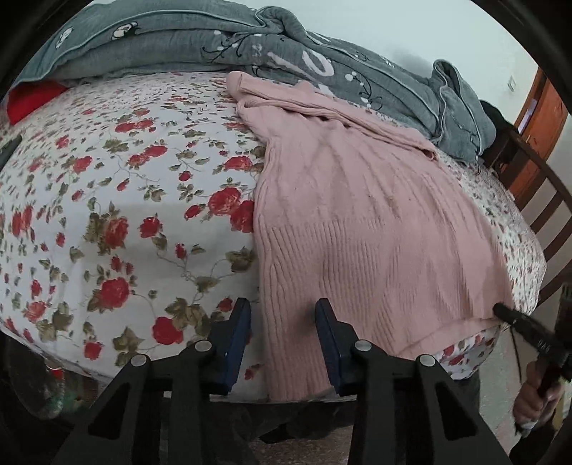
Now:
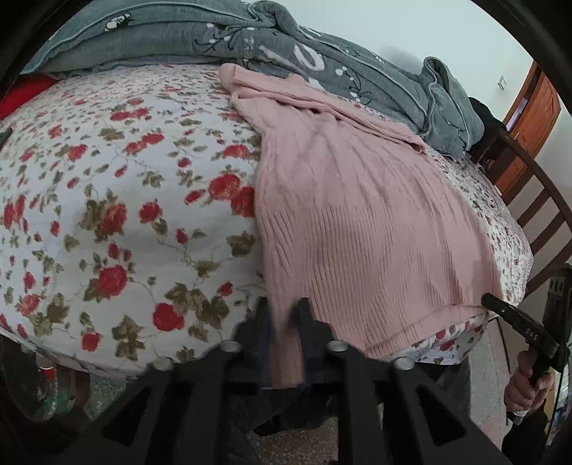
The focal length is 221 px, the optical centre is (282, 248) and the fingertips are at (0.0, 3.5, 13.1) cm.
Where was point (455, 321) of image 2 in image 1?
[465, 336]
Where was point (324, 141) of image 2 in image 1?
[330, 149]
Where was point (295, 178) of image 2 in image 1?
[298, 190]
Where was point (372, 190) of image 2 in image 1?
[381, 200]
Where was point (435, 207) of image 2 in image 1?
[447, 216]
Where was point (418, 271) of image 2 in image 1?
[427, 284]
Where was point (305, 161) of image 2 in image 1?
[310, 171]
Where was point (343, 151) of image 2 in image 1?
[351, 160]
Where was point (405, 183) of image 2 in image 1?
[416, 191]
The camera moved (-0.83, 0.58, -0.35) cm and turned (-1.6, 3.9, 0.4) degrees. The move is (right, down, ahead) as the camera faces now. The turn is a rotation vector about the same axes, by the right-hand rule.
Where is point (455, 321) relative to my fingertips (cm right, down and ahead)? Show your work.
Match in image 1: (465, 336)
Lens distortion: too large to triangulate
Depth ≈ 16.5 cm
Right of the camera ≈ 17.9 cm
Down from the camera ≈ 7.5 cm
From the fingertips = (right, down, depth) - fingertips = (17.9, 7.5, 16.5) - (0.0, 3.5, 13.1) = (17.9, 4.0, 3.4) cm
If I closed now, would that point be between the fingertips? no
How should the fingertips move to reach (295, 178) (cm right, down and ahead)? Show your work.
Match in image 1: (298, 190)
Lens distortion: small
Without the rotation = (298, 190) rotated by (1.6, -3.9, -0.4) degrees = (283, 183)
Parallax in x = 283 - 295 = -12 px
Pixels from centre = 283 - 282 = 1 px
Depth = (focal length * move right - pixels from centre * move ahead) / parallax = (221 * (-0.83) - 1 * (-0.35)) / (-12) = (-183.43 - (-0.35)) / (-12) = -183.08 / (-12) = 15.3 cm
Right of the camera ≈ 0.9 cm
Down from the camera ≈ -5.0 cm
From the fingertips = (right, down, depth) - fingertips = (0.9, -5.0, 15.3) - (0.0, 3.5, 13.1) = (0.9, -8.5, 2.2) cm
If I closed now, would that point be between the fingertips? no
